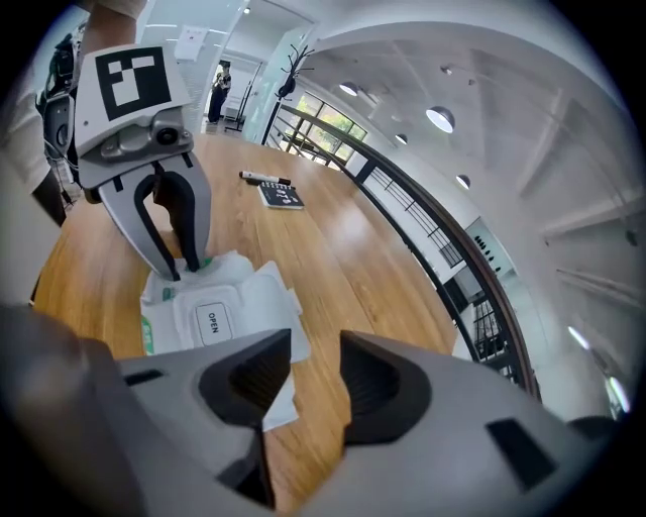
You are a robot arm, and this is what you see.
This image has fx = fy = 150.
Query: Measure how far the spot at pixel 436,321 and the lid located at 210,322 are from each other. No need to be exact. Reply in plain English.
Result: Roughly 562 mm.
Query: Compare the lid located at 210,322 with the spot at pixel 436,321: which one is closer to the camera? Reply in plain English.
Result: The nearer one is the lid located at 210,322.
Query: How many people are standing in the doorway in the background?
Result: One person
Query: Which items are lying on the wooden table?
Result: A white wipes pack, a marker pen, and a small black-and-white patterned object
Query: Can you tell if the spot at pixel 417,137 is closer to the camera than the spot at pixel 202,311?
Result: Nope.
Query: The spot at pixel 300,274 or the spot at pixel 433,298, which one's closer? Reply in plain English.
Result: I'd say the spot at pixel 300,274.
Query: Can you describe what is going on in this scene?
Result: A gripper with a black-and-white square marker on top is reaching down to a soft white pack on a wooden table, while another gripper's jaws are open in the foreground. The table stands beside a curved railing in a bright indoor space with a white ceiling and round lights. In the background there are glass panels, windows and a person near a doorway.
